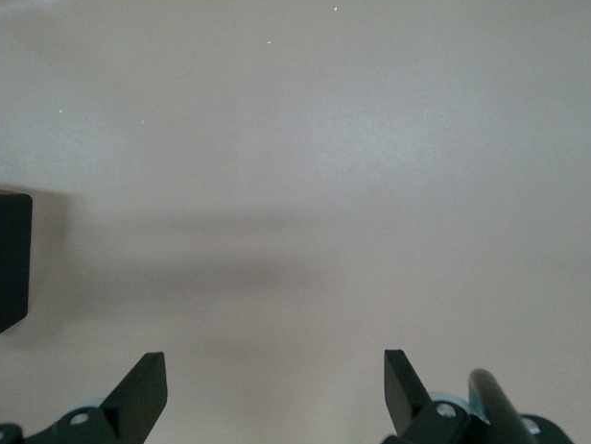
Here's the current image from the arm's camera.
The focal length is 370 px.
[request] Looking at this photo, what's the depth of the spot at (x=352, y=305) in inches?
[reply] about 25.0 inches
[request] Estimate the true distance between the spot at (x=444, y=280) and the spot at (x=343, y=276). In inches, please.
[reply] about 6.7 inches
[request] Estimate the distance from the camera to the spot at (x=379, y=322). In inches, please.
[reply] about 25.0 inches
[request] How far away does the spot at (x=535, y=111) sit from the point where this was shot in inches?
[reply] about 22.7 inches
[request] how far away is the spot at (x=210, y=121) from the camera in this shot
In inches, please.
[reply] about 23.9 inches
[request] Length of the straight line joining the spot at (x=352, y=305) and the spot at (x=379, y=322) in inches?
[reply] about 2.2 inches
